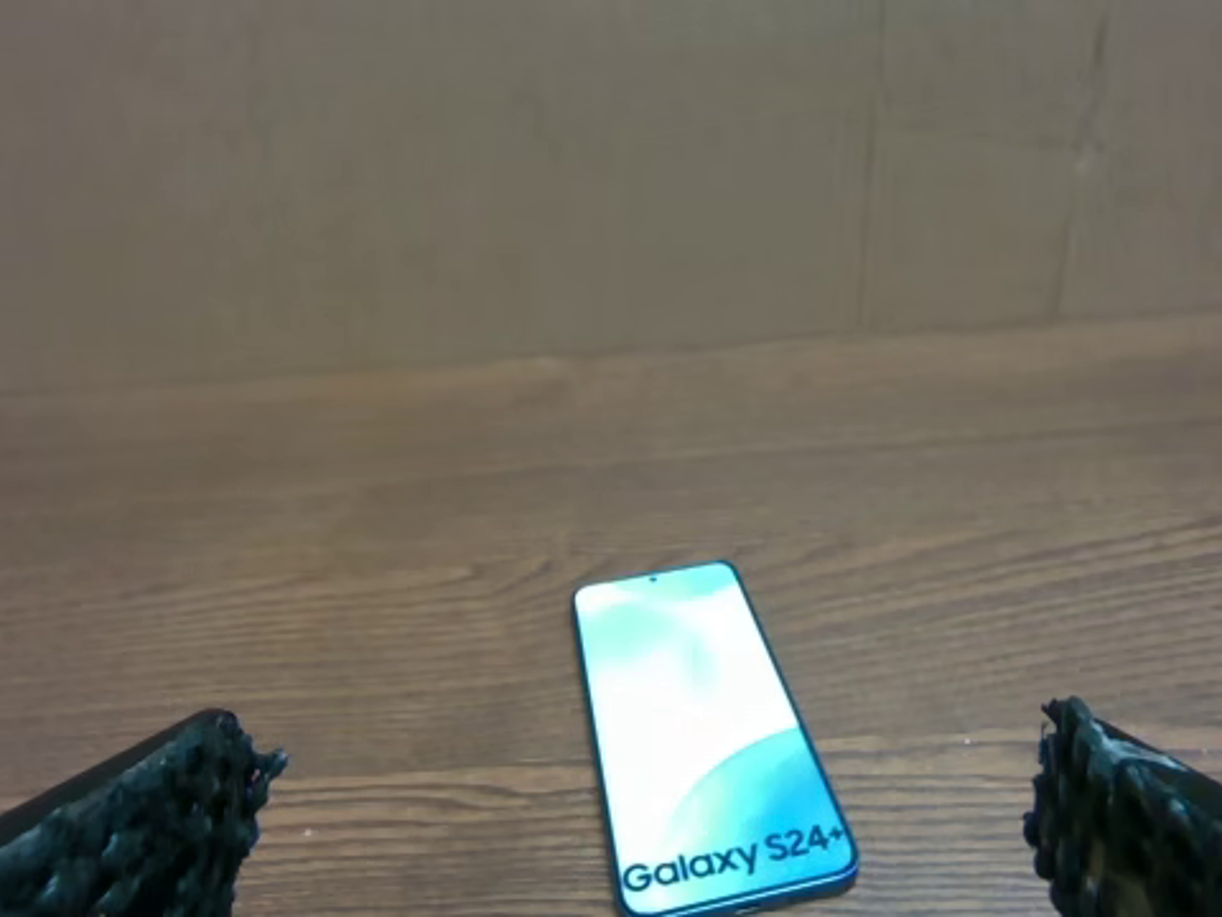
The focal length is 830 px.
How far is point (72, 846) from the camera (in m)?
0.068
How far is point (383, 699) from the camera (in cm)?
33.5
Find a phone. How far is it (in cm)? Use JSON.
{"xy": [729, 829], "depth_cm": 26.3}
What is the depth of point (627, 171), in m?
0.566
